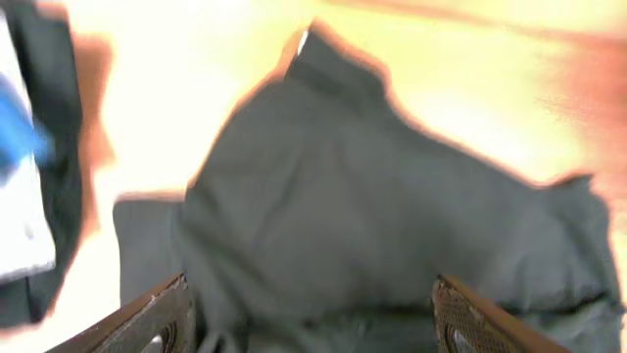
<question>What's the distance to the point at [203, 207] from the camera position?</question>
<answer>approximately 0.302 m</answer>
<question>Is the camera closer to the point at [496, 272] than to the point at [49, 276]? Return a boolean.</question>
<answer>false</answer>
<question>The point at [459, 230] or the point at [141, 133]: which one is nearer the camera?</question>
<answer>the point at [141, 133]</answer>
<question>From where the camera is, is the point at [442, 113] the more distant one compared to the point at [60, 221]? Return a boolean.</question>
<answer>true</answer>
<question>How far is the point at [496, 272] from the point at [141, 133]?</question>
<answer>approximately 0.418 m</answer>
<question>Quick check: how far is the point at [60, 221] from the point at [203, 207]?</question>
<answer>approximately 0.111 m</answer>
